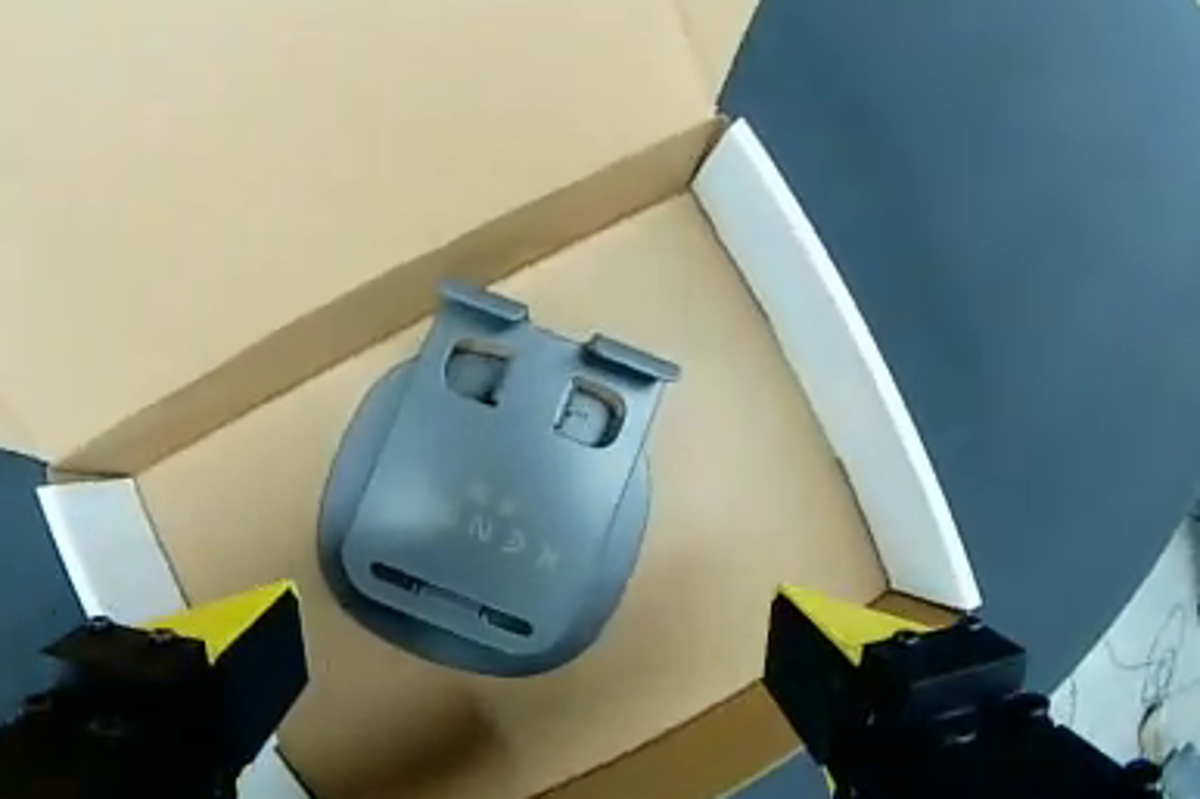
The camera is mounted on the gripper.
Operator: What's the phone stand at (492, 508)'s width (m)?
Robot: 0.082 m
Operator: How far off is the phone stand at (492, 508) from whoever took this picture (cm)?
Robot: Roughly 14.4 cm from the viewpoint.
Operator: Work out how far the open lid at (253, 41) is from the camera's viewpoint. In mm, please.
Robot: It's 110 mm away.
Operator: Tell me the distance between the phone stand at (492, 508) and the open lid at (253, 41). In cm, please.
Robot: Around 11.2 cm, point to point.
